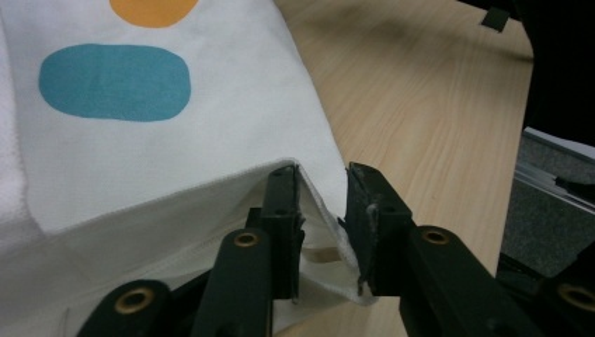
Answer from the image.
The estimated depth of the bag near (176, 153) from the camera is 23 centimeters.
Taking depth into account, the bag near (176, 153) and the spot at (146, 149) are 2 centimeters apart.
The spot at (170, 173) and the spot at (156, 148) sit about 3 centimeters from each other.
